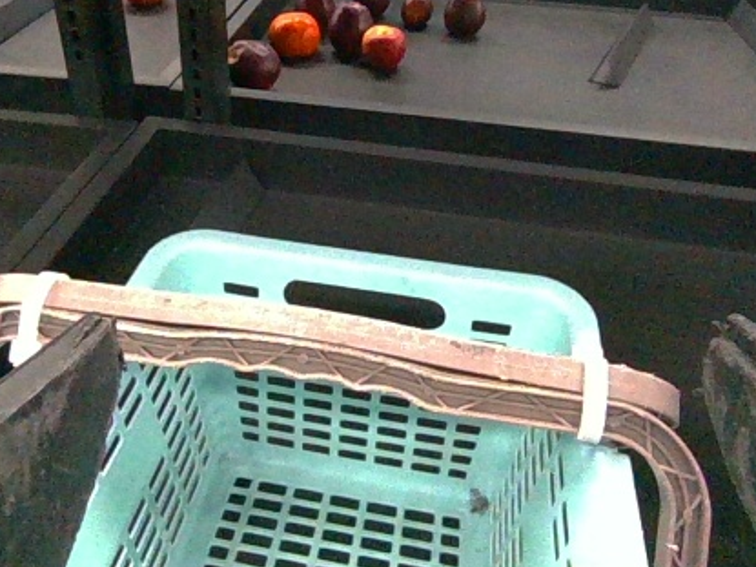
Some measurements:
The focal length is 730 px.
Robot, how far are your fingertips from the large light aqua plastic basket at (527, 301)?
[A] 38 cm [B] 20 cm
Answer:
[A]
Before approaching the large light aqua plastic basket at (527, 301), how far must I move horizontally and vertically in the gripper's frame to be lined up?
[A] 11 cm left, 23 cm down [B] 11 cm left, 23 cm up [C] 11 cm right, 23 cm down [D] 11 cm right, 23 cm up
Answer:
[C]
